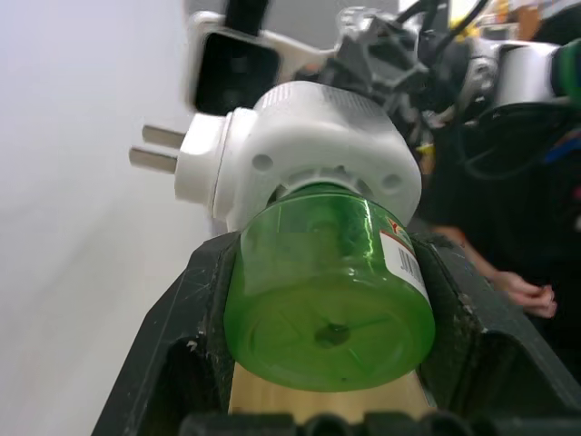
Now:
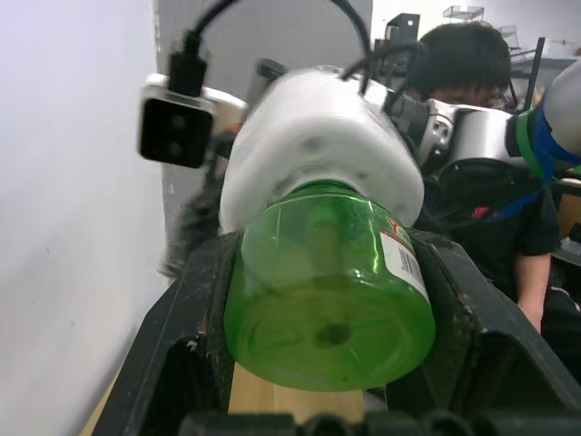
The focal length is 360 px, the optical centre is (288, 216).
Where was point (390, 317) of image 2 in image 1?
on the gripper
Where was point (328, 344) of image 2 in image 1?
on the gripper
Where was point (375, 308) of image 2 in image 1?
on the gripper
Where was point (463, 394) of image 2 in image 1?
on the gripper
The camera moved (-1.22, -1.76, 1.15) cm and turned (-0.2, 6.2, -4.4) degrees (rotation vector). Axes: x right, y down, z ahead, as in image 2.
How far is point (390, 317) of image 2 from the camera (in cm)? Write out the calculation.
Match in image 1: it moves with the camera, so can't triangulate
Depth by eye ≈ 6.7 cm
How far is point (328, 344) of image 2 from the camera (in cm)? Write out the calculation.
Match in image 1: it moves with the camera, so can't triangulate
Depth by eye ≈ 7.3 cm
